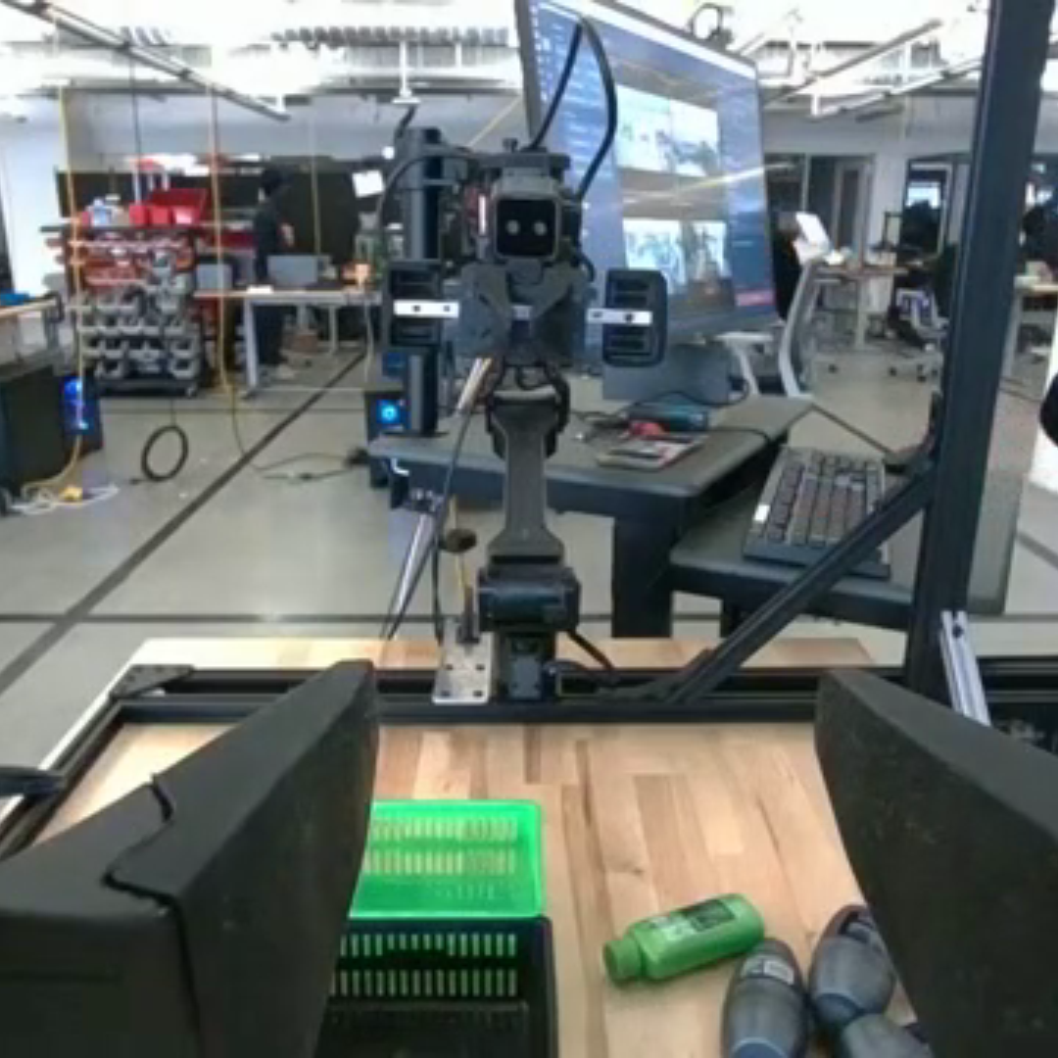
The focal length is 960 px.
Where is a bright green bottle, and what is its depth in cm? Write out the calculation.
Position in the image: (703, 930)
Edges: (608, 965), (758, 915)
Span in pixels = √((758 - 608)² + (965 - 915)²) = 158 px
Actual span ≈ 9.5 cm
Distance = focal length · actual span / span in pixels = 960 · 9.5 / 158 = 57.7 cm
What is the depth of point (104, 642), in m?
2.795
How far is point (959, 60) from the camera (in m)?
4.384
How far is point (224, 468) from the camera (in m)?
4.233
